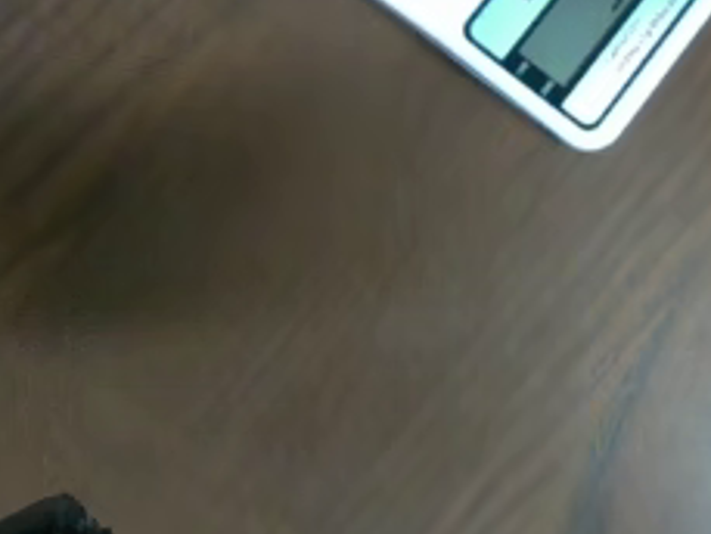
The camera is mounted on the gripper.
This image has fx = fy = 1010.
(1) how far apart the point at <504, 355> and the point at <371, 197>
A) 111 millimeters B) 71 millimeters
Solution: B)
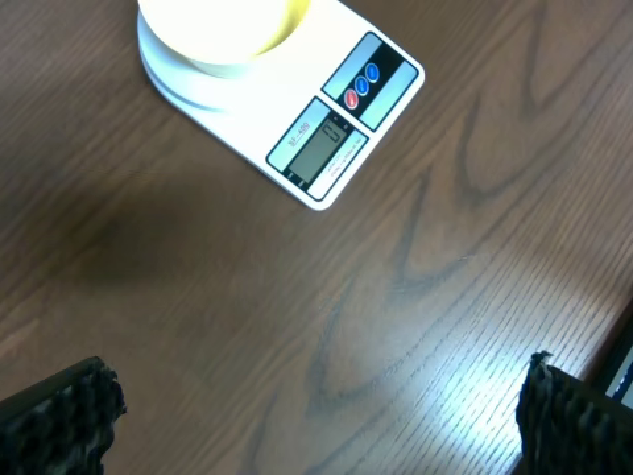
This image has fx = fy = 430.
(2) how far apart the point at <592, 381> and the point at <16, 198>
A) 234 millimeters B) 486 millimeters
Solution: B)
